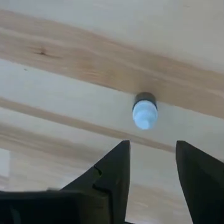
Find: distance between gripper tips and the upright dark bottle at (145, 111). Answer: 42 mm
